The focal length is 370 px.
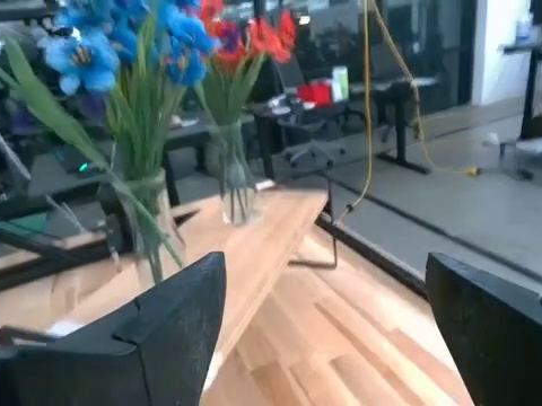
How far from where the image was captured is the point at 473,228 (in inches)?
87.36

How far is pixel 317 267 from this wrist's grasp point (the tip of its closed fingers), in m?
0.57

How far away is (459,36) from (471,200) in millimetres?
3264

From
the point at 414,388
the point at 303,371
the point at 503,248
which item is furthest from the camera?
the point at 503,248

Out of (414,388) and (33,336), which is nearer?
(33,336)

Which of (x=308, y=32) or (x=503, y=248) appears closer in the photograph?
(x=503, y=248)

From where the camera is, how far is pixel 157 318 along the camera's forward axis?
6.8 centimetres

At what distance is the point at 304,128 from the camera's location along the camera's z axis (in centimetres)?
396.3

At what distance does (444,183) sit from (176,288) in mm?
3160

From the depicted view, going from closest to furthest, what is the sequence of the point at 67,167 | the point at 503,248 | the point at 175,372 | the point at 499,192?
the point at 175,372
the point at 67,167
the point at 503,248
the point at 499,192

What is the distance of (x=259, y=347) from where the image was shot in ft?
1.68

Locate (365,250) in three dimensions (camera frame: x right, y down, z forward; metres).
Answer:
(0.175, 0.089, 0.665)

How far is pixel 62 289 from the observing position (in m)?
0.73

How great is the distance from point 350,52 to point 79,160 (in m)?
3.22

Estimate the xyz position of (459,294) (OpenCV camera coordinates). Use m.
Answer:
(0.045, 0.022, 0.084)

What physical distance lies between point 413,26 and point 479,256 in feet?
11.93

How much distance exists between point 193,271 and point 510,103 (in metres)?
6.02

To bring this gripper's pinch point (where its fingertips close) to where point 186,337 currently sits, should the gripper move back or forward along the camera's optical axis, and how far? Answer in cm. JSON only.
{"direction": "back", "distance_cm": 3.1}

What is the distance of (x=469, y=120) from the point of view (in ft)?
14.60

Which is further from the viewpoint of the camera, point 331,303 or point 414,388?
point 331,303

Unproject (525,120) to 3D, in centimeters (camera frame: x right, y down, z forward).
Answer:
(226.0, -73.8, 306.1)

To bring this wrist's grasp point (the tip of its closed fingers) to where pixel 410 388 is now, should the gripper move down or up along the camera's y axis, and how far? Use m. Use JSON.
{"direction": "down", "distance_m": 0.197}

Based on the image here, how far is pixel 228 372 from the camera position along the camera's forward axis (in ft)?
1.58

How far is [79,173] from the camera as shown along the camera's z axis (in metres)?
1.27

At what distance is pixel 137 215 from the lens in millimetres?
340

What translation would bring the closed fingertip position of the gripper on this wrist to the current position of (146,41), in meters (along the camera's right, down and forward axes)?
(-0.110, -0.139, 0.168)

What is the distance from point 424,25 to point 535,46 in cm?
216.3
